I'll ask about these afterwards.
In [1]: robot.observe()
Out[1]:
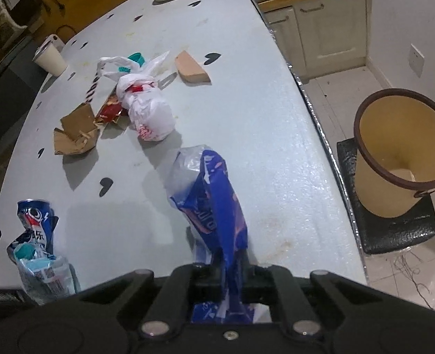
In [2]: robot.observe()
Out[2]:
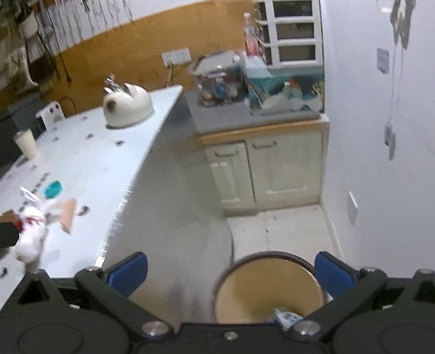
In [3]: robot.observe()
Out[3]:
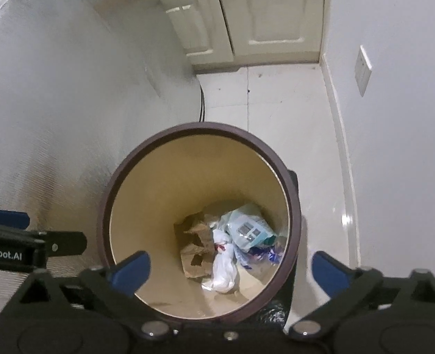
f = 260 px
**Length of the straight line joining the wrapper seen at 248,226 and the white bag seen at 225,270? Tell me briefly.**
I'd say 96 millimetres.

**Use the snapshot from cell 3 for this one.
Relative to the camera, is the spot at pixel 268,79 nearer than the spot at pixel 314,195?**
Nope.

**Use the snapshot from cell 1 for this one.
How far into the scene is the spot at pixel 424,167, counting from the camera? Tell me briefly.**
Roughly 525 millimetres from the viewpoint.

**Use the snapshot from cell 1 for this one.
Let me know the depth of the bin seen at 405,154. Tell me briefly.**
581 millimetres or so.

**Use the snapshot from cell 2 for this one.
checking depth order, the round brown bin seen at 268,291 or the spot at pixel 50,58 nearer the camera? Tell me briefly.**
It looks like the round brown bin seen at 268,291 is nearer.

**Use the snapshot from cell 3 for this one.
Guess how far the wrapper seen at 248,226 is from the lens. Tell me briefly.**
Estimated at 435 millimetres.

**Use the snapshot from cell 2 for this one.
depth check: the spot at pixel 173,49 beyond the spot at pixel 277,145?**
Yep.

